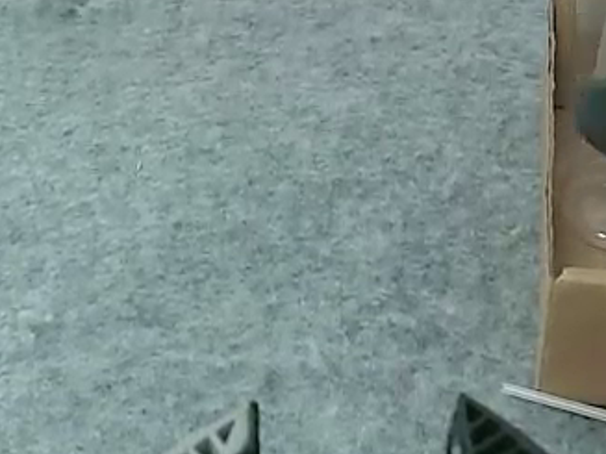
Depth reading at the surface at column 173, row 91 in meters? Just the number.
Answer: 0.449
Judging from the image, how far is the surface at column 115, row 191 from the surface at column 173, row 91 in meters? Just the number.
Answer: 0.076
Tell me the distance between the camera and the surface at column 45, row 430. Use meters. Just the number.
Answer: 0.303
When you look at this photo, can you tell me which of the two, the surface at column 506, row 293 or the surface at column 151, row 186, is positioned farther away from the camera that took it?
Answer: surface at column 151, row 186
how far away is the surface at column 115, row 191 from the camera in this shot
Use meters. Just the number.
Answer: 0.399
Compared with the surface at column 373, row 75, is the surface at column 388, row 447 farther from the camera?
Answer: Nope
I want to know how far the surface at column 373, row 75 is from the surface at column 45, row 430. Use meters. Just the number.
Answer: 0.238
